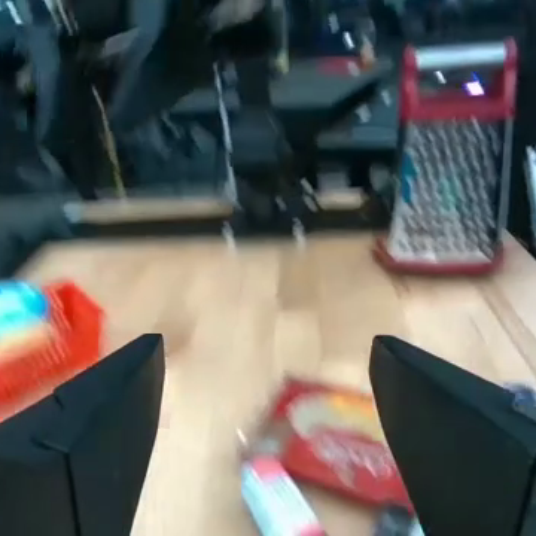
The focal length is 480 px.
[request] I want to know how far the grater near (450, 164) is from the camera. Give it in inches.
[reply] I'd estimate 21.6 inches.
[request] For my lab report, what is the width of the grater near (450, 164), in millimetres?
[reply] Roughly 127 millimetres.
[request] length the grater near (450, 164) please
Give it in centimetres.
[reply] Best guess, 25.7 centimetres.
